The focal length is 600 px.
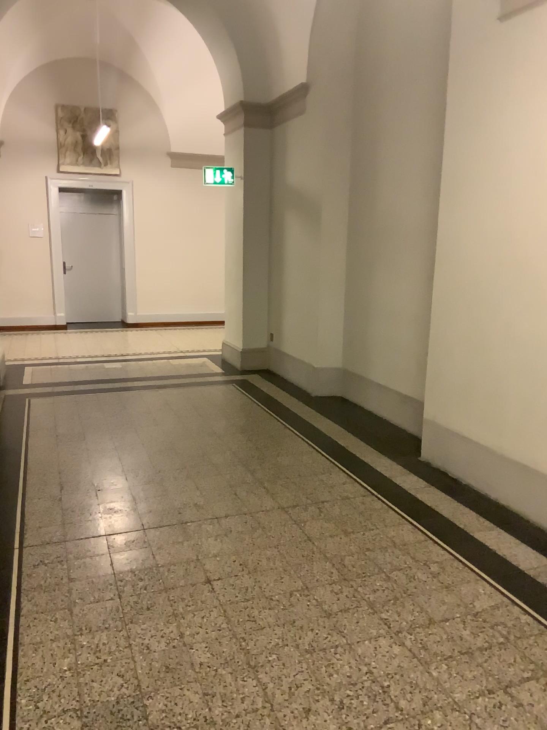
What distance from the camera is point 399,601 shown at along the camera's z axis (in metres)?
2.63

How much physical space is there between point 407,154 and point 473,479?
254cm

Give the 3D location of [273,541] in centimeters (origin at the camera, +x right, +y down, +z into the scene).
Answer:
(1, 96, 315)

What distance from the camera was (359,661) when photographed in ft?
7.41

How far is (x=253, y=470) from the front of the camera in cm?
412

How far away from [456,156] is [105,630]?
3.35 metres

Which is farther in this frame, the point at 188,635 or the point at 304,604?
the point at 304,604

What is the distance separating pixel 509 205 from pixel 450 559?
6.46 feet

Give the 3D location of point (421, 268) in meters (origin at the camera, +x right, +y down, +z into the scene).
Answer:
(1.19, -0.71, 4.81)

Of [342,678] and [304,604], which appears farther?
[304,604]

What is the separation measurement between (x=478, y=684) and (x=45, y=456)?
3156 mm

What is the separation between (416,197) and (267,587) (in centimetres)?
324

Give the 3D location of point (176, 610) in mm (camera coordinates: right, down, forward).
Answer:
(-403, 1066, 2547)

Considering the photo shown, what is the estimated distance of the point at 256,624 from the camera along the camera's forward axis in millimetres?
2465

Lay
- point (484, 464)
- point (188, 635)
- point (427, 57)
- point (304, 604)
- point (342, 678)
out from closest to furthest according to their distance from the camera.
point (342, 678) → point (188, 635) → point (304, 604) → point (484, 464) → point (427, 57)

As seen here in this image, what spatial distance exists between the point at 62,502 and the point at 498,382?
267 cm

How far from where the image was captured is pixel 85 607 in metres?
2.55

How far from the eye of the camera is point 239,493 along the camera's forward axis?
3.75 metres

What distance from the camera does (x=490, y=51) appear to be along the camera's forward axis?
139 inches

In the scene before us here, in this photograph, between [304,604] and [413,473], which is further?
[413,473]

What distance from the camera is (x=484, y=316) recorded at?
12.2 ft

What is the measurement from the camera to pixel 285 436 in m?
4.84

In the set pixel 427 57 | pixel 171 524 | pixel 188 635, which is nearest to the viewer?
pixel 188 635
